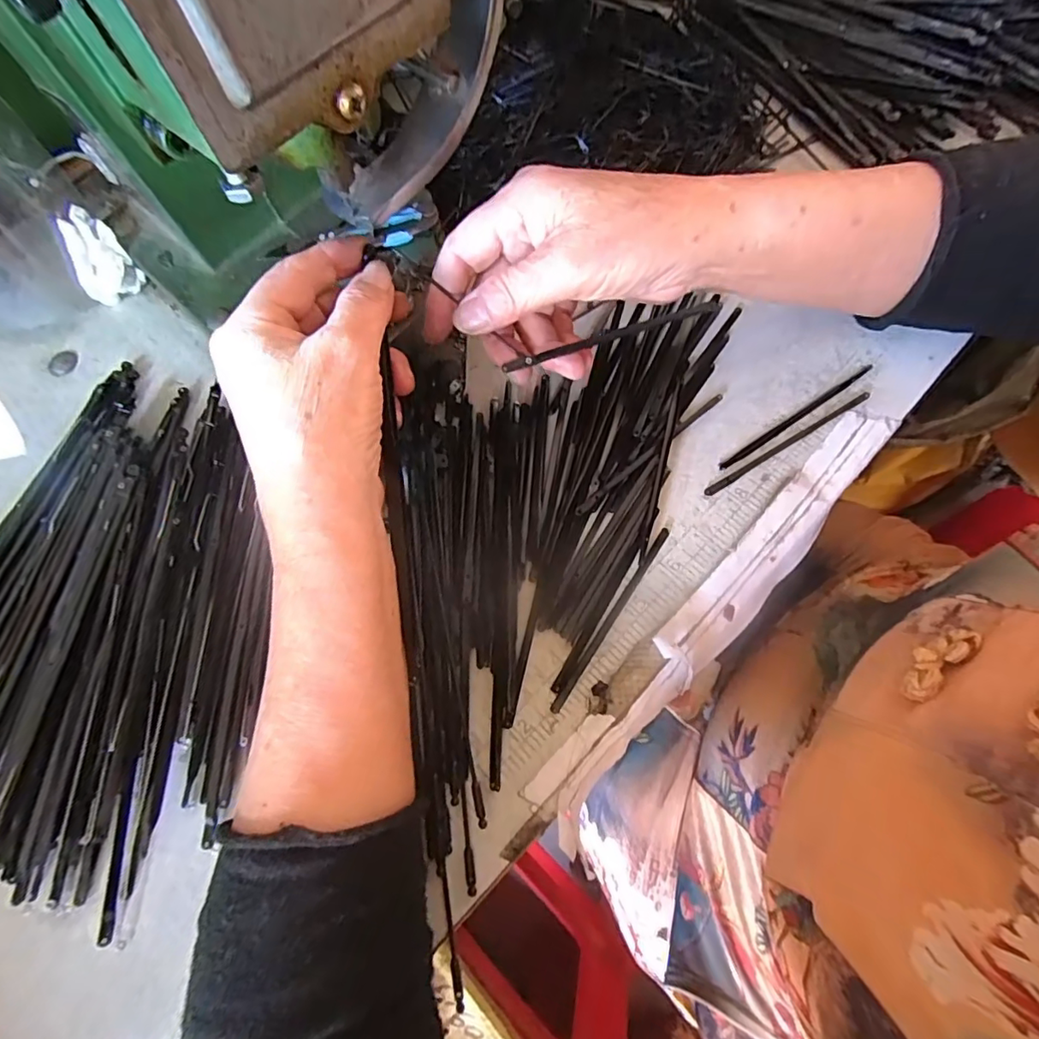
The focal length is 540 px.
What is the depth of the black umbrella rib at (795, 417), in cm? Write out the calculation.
Opposite edges: (719, 469), (872, 366)
True size ≈ 9.4 cm
Size in pixels = √((872 − 719)² + (469 − 366)²) = 184 px
Depth = focal length × true size ÷ size in pixels = 540 × 9.4 ÷ 184 = 27.6 cm
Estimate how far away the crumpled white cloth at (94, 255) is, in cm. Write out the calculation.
Opposite edges: (69, 204), (136, 295)
True size ≈ 6.8 cm
Size in pixels = √((136 − 69)² + (295 − 204)²) = 113 px
Depth = focal length × true size ÷ size in pixels = 540 × 6.8 ÷ 113 = 32.5 cm
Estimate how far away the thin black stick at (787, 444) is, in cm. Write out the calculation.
Opposite edges: (704, 494), (868, 393)
True size ≈ 9.8 cm
Size in pixels = √((868 − 704)² + (494 − 393)²) = 193 px
Depth = focal length × true size ÷ size in pixels = 540 × 9.8 ÷ 193 = 27.4 cm
